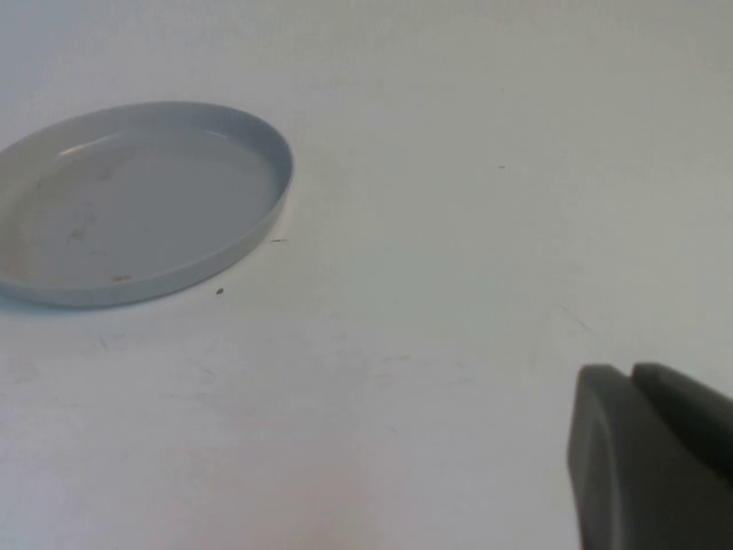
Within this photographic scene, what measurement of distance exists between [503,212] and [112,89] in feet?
1.027

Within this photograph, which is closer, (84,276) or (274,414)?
(274,414)

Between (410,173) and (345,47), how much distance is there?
8.00 inches

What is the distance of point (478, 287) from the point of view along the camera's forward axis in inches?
12.97

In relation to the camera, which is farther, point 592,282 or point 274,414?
point 592,282

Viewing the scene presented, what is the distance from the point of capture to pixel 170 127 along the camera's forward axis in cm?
45.9

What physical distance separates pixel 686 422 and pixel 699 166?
0.357m

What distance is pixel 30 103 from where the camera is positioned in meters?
0.501

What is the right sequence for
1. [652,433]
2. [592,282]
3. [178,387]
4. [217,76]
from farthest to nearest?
[217,76] → [592,282] → [178,387] → [652,433]

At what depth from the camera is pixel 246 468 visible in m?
0.256

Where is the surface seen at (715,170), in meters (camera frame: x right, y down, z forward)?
(0.206, -0.065, 0.400)

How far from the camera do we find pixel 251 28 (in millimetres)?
604

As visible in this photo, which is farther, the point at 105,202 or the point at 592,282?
the point at 105,202

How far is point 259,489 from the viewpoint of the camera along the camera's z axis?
249mm

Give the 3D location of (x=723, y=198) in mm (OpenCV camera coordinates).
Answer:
(199, -46, 378)

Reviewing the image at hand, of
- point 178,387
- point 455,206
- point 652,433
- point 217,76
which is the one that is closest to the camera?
point 652,433

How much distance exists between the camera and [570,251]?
0.348 m

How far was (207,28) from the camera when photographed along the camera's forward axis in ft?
1.993

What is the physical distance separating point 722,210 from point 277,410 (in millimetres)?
261

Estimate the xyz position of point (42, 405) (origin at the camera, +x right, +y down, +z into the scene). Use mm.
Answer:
(-128, 50, 283)

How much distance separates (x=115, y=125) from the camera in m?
0.456

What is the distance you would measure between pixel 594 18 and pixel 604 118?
7.31 inches
